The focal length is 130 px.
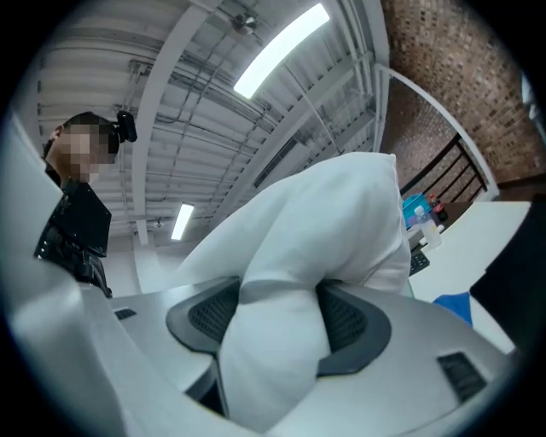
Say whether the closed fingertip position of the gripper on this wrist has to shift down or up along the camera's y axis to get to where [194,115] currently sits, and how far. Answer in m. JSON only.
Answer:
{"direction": "up", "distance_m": 1.336}

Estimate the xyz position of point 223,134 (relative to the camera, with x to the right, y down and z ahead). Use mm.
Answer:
(-781, -1260, 1741)

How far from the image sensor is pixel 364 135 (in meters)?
3.549

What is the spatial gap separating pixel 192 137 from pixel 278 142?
1.379 metres

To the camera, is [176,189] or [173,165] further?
[176,189]

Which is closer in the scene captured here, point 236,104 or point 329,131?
point 236,104

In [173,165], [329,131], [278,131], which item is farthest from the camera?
[329,131]

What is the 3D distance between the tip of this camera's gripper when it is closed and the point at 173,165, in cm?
238.6

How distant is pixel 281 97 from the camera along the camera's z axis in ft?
5.230

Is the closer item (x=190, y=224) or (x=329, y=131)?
(x=329, y=131)

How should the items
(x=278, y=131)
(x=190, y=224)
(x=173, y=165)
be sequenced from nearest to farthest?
(x=173, y=165), (x=278, y=131), (x=190, y=224)

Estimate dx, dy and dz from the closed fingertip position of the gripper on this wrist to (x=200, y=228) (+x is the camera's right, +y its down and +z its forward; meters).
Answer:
(-2.354, 0.369, 3.715)

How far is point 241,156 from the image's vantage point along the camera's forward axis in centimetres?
232.4

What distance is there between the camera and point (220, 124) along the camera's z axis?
5.138 ft

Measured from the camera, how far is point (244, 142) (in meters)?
2.041

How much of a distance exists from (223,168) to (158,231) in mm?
2364

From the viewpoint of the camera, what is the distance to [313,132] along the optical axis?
2.398m

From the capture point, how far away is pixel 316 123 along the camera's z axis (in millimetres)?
2323

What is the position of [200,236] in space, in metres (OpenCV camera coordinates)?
(-2.334, 0.682, 3.709)

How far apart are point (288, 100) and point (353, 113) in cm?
210.8

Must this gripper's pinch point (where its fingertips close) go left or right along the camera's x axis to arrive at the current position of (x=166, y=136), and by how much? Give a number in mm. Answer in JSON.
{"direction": "left", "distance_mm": 1415}

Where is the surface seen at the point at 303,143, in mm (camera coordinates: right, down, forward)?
(597, -1463, 2408)

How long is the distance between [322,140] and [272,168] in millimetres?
1686

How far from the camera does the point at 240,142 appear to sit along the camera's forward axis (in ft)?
6.664

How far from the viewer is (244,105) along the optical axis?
1474mm

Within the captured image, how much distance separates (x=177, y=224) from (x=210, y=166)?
1.211 meters

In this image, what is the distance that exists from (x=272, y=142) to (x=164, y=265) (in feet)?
12.195
